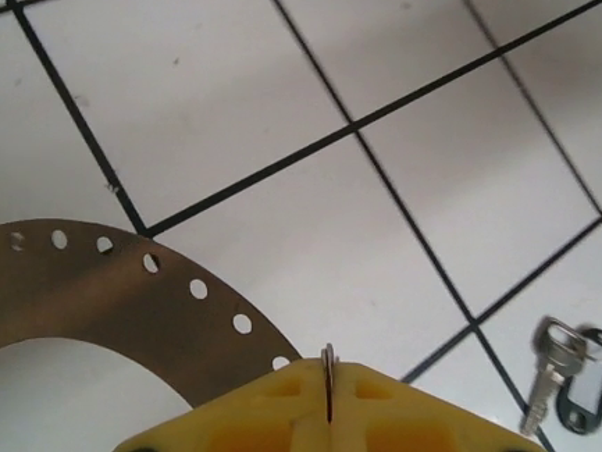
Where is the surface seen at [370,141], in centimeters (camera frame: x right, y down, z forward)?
(3.1, -3.8, 24.1)

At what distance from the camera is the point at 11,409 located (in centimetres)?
17.8

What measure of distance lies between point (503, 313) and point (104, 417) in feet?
0.547

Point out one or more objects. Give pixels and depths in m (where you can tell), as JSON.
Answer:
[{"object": "brown perforated disc", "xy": [85, 278], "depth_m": 0.189}, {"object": "black tag", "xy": [592, 380], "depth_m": 0.247}, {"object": "metal keyring", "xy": [330, 365]}]

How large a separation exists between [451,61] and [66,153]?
181mm

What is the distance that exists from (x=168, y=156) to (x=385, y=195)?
92 mm

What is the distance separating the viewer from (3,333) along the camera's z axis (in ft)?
0.592

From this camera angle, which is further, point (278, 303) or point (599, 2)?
point (599, 2)

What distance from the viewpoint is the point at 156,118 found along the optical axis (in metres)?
0.212

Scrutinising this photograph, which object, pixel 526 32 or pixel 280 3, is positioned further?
pixel 526 32

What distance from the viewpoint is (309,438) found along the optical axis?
6.9cm

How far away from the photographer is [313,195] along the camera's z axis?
0.743 feet

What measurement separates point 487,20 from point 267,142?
0.144 meters

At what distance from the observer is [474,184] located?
25.4 centimetres

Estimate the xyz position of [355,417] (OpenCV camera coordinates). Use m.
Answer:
(0.007, 0.025, 0.073)

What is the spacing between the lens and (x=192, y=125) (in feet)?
0.710

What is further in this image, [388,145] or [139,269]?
[388,145]

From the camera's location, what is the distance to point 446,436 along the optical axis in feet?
0.233
